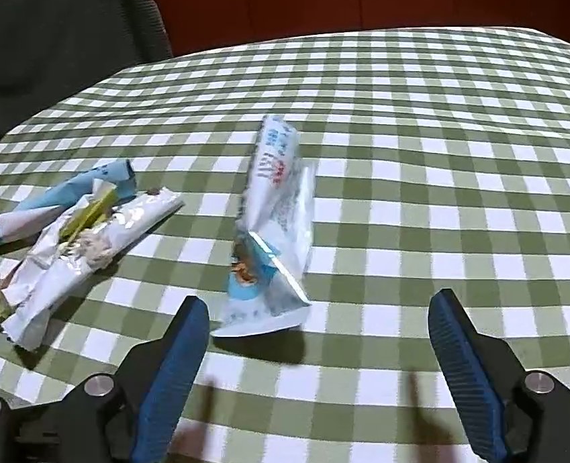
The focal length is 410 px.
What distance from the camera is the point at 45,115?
0.319m

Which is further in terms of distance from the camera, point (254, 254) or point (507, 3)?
point (507, 3)

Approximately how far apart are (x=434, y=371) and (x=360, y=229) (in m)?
0.074

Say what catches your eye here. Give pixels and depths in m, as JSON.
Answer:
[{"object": "blue-and-white pouch", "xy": [271, 258], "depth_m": 0.144}]

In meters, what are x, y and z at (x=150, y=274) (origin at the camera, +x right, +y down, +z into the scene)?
(-0.061, 0.020, 0.180)

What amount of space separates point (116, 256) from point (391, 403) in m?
0.140

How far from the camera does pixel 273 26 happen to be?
1.137 metres

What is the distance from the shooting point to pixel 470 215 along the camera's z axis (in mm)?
179

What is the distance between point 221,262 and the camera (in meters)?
0.181

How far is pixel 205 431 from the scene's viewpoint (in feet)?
0.423

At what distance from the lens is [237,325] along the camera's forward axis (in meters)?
0.152

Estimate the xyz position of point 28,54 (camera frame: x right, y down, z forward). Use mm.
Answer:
(-807, -521, 1005)

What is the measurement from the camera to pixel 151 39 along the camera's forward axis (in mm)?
1069

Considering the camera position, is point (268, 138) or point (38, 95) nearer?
point (268, 138)

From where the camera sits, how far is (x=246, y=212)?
0.506 feet

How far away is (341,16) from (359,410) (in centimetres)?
125.3

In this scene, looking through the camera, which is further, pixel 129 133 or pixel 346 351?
pixel 129 133

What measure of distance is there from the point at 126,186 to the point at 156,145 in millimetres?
46
